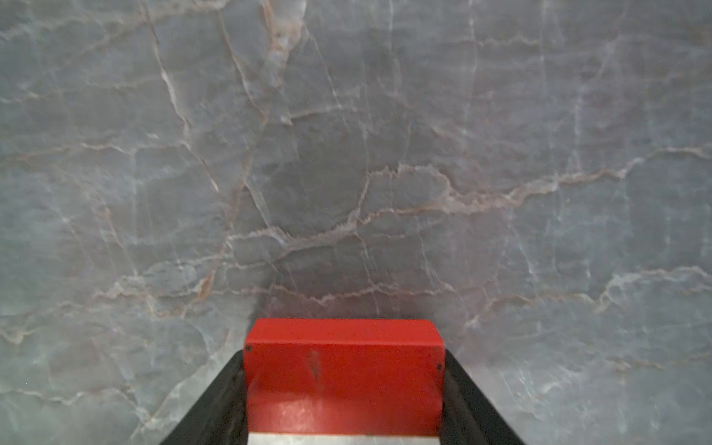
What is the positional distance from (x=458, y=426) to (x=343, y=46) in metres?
0.108

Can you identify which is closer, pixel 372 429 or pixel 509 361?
pixel 372 429

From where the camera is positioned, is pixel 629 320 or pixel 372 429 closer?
pixel 372 429

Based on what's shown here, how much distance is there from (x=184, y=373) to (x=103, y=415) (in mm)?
34

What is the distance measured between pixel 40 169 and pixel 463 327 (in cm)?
15.3

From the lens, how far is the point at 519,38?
90mm

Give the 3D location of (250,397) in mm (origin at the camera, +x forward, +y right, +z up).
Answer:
(82, -31, -48)

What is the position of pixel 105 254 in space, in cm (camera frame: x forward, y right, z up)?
(9.1, -8.6, -1.0)

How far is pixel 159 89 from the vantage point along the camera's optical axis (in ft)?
0.279

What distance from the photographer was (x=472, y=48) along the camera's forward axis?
90mm

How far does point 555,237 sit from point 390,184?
0.061 meters

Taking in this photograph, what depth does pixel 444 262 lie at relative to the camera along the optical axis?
0.324ft

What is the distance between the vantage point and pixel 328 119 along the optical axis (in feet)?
0.295

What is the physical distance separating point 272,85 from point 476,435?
10.6 cm

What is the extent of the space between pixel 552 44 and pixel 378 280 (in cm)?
9.2

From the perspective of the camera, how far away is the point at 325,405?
8.2 centimetres

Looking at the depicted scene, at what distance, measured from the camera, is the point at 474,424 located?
68mm

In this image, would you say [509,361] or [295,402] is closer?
[295,402]

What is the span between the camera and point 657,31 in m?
0.093

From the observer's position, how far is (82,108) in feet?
0.277

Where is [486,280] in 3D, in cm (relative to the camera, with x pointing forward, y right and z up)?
(10.1, 4.6, -1.9)
